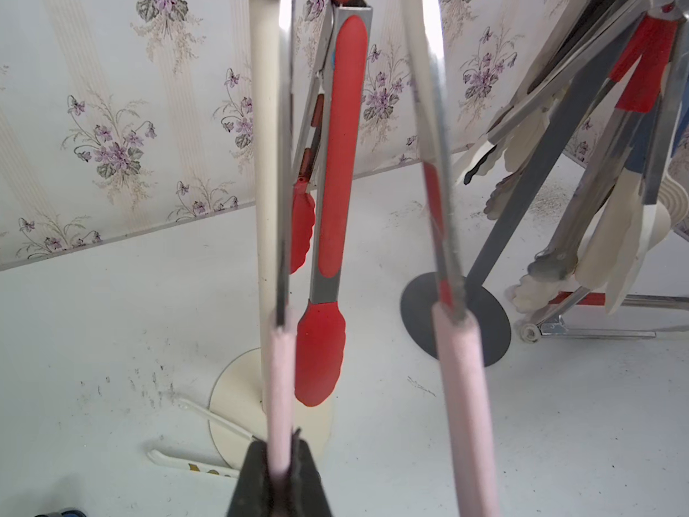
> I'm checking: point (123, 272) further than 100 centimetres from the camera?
no
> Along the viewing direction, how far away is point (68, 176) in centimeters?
46.0
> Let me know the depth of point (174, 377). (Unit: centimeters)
42.5
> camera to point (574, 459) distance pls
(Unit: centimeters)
44.7
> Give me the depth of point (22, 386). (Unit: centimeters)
38.7
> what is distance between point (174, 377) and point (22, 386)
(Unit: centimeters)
17.9
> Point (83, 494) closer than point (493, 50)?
yes
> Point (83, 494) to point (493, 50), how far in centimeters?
86.1
